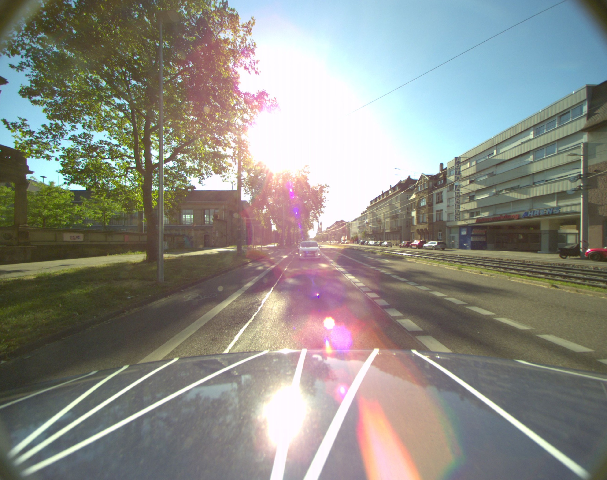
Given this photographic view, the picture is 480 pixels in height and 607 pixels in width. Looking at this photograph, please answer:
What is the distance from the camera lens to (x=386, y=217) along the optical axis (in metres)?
68.2

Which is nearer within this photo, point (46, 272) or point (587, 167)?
point (46, 272)

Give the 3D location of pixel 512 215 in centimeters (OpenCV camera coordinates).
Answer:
(2627, -343, 2688)

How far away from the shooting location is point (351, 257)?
18306 mm

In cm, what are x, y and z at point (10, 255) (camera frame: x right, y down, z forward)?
(-1388, 61, 1006)

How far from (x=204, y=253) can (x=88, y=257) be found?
771 centimetres

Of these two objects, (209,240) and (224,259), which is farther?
(209,240)

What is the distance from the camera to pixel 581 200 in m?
17.8

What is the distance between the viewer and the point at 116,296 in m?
5.62

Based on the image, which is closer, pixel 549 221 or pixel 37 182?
pixel 37 182

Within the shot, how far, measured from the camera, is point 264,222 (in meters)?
58.6

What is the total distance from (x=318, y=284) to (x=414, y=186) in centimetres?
6300

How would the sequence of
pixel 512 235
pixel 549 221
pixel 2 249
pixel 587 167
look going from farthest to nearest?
1. pixel 512 235
2. pixel 549 221
3. pixel 587 167
4. pixel 2 249

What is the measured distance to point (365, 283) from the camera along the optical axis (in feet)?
25.9

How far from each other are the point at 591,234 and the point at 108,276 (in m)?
36.0

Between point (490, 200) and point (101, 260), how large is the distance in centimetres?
4320

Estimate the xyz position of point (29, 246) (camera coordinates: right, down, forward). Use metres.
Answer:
(-13.87, 0.23, 10.75)

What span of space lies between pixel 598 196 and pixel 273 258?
29.8 meters

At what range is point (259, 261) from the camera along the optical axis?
54.7 ft

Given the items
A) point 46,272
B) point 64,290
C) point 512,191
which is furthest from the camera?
point 512,191

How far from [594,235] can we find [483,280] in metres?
23.1

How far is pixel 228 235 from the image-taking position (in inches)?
1514

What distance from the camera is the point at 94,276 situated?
8.24 m
